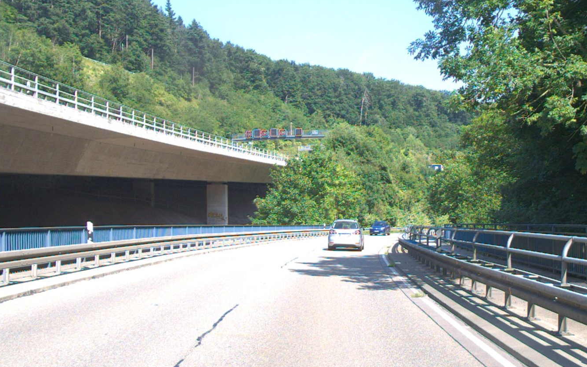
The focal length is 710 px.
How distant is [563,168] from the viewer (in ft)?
72.0

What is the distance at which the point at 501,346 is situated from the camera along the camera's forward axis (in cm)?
857

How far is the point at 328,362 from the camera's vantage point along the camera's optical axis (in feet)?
25.0

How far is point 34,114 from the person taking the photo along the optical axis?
3458 cm

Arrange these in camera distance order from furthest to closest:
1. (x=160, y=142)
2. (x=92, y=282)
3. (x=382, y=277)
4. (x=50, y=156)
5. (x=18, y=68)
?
(x=160, y=142) → (x=50, y=156) → (x=18, y=68) → (x=382, y=277) → (x=92, y=282)

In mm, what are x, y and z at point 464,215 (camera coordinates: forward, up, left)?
(44381, -1892, -10774)

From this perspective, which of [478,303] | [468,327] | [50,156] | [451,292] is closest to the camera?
[468,327]

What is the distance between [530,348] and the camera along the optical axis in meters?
8.08

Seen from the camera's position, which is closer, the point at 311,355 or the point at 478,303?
the point at 311,355

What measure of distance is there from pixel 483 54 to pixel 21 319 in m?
10.6

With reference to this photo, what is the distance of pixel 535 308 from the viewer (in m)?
10.1

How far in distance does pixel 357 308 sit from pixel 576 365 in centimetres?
549

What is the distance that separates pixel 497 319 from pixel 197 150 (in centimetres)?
5536

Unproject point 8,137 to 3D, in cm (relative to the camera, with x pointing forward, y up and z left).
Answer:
(3961, 237, 1562)

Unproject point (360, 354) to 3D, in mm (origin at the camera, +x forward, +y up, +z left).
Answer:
(8120, -1890, -779)

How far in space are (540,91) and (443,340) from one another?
305 inches

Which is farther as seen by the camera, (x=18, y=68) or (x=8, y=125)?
(x=8, y=125)

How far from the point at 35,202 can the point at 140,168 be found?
22191 millimetres

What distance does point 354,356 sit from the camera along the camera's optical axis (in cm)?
799

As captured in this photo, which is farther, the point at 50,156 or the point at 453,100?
the point at 50,156

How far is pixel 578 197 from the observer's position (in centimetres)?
2099

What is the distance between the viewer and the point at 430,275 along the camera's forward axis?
19273 mm

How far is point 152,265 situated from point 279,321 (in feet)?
38.5
